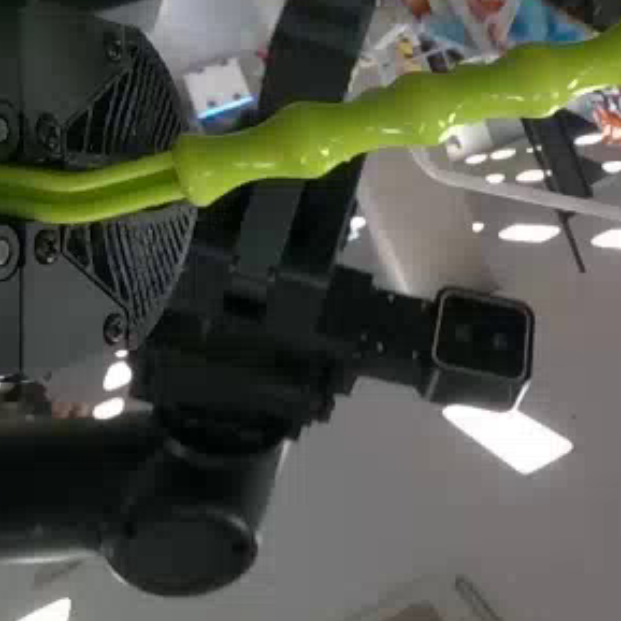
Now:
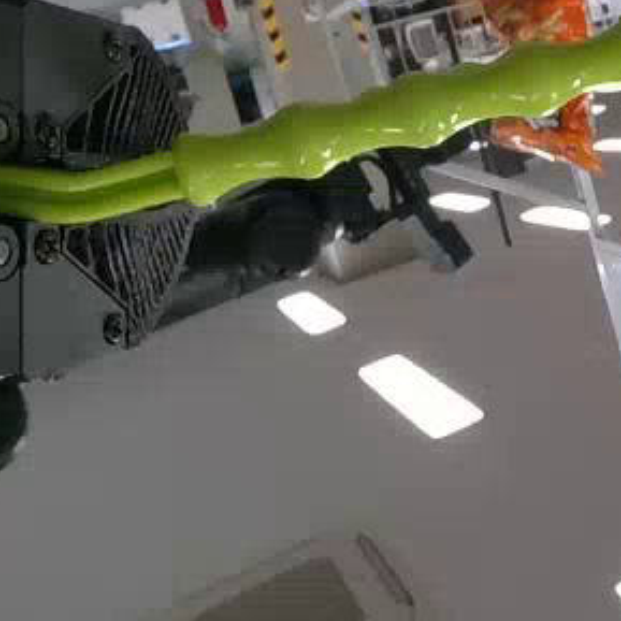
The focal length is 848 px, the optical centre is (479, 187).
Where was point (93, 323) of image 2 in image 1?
on the gripper
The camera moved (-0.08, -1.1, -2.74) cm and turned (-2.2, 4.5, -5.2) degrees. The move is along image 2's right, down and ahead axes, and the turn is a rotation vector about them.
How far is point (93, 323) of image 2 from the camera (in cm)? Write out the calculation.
Match in image 1: it moves with the camera, so can't triangulate
Depth by eye ≈ 17.1 cm
